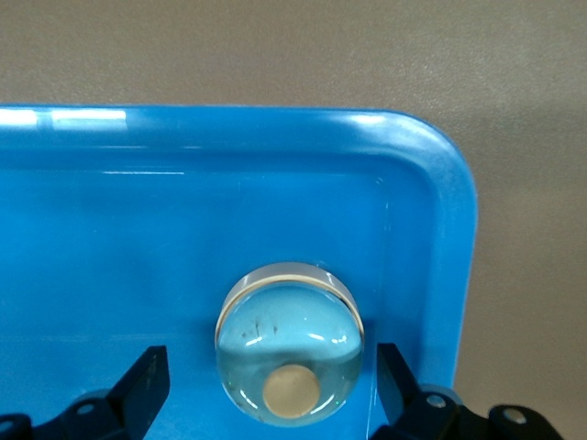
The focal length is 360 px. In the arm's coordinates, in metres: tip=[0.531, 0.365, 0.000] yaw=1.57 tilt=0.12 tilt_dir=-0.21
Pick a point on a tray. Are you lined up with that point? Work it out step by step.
Tray: pixel (139, 210)
Spot straight below the gripper: (272, 350)
Offset right in the image: about -0.053 m
Offset up in the image: about 0.067 m
Image right, in the arm's axes = (cos(yaw), sin(yaw)) = (cos(1.57), sin(1.57)) = (0.001, 1.000)
Image up, in the arm's axes = (-sin(yaw), cos(yaw)) = (-1.000, 0.001)
Move = offset right * image right + offset up * image up = -0.053 * (0.001, 1.000) + 0.067 * (-1.000, 0.001) = (-0.067, -0.053) m
Target = tip + move = (0.531, 0.365) + (-0.067, -0.053) = (0.464, 0.312) m
Distance to move = sqrt((-0.067)^2 + (-0.053)^2) = 0.085 m
Lined up (within 0.02 m)? 0.085 >= 0.02, so no
